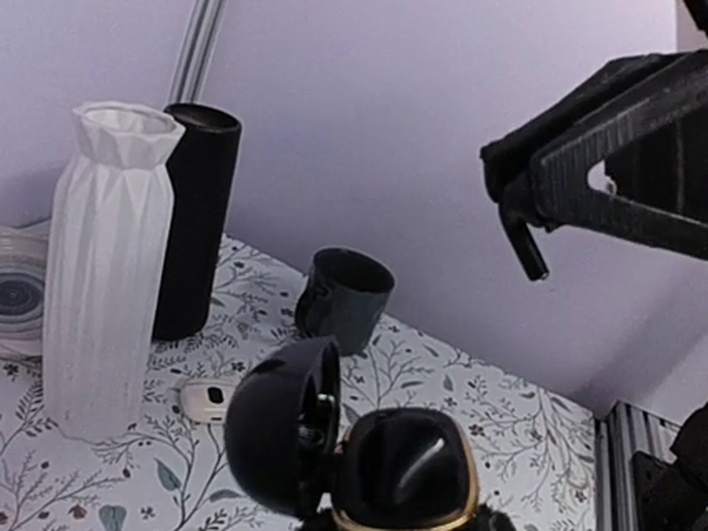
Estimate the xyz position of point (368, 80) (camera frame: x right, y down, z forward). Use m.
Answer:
(0.017, -0.232, 0.689)

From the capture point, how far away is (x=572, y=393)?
72.1 cm

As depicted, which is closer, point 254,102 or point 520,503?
point 520,503

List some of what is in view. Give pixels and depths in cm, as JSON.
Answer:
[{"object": "white vase", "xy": [104, 275], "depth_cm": 32.6}, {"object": "dark cup", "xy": [340, 300], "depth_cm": 56.5}, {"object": "black charging case", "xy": [408, 465], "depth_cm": 8.2}, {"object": "black cylinder", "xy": [194, 215], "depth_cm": 47.7}]

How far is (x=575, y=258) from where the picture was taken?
2.185 feet

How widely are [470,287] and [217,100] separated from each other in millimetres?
439

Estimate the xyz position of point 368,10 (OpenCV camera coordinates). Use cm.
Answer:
(1.5, -31.7, 66.1)

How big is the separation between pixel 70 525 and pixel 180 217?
0.264 meters

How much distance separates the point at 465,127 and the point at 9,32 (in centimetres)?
52.5

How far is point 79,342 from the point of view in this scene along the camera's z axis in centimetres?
34.5

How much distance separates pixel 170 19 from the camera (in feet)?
2.235

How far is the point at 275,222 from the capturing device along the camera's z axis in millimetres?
797

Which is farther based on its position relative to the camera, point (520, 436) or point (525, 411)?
point (525, 411)

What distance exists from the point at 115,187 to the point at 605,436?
608mm

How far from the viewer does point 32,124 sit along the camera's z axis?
0.554 metres

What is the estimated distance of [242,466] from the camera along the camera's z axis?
0.083m

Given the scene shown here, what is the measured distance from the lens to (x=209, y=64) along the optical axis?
2.504ft

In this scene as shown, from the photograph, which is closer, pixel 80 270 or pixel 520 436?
pixel 80 270
